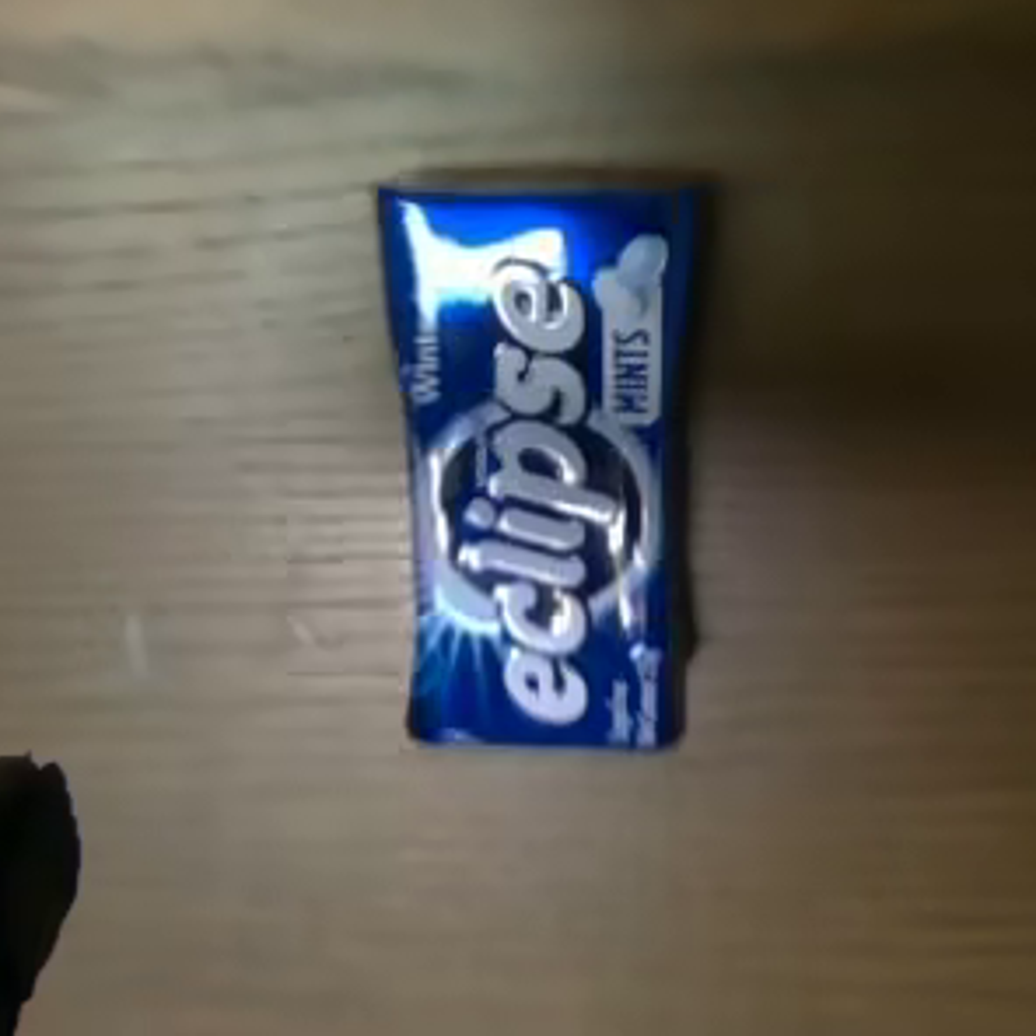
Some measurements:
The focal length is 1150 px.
gripper aperture needed for the blue pack at (533, 264)? Round it. -> 3 cm
How long is the blue pack at (533, 264) from one end to the other? Round it. -> 8 cm
Depth to the blue pack at (533, 264), please. Round it. -> 14 cm
